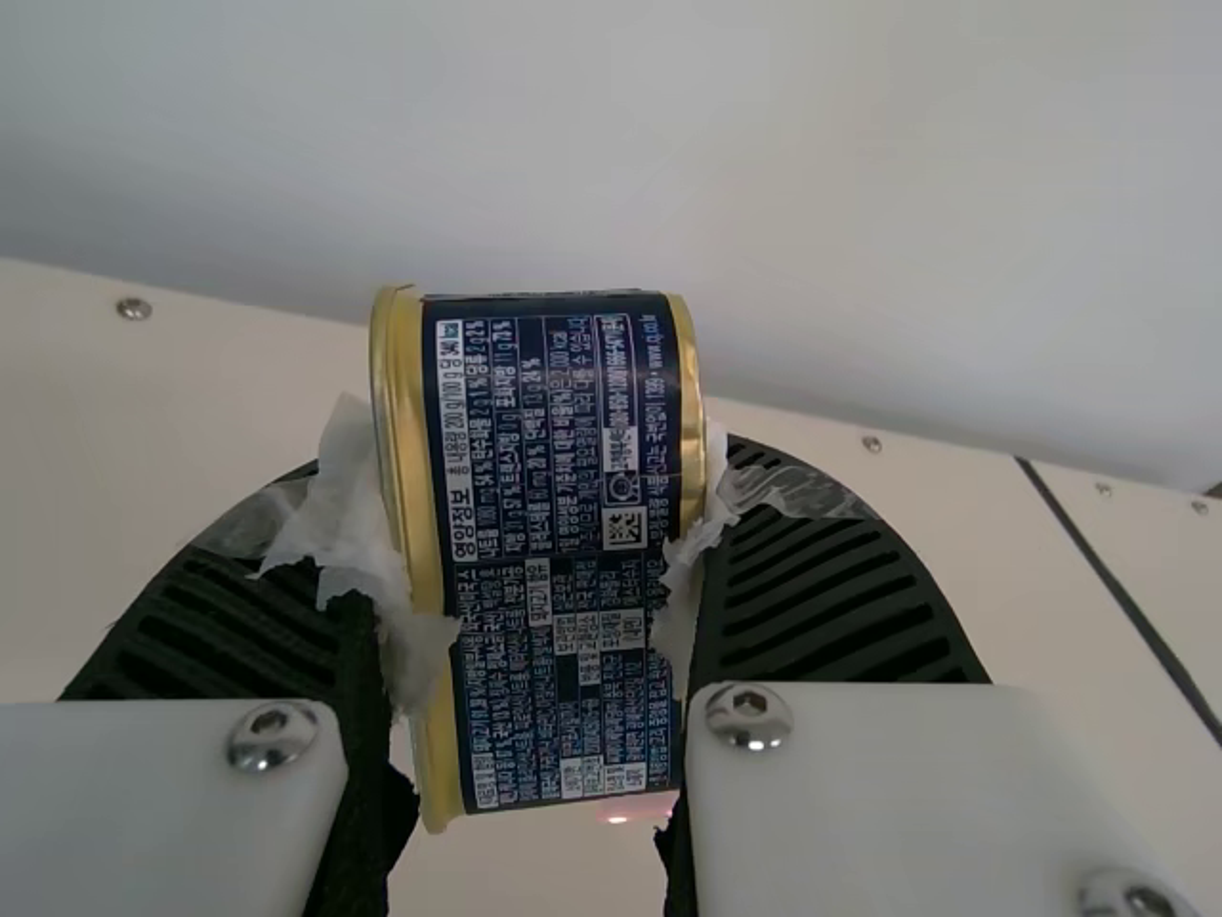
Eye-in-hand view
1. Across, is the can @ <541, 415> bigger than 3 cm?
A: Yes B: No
A
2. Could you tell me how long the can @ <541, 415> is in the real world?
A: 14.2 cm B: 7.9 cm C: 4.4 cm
B
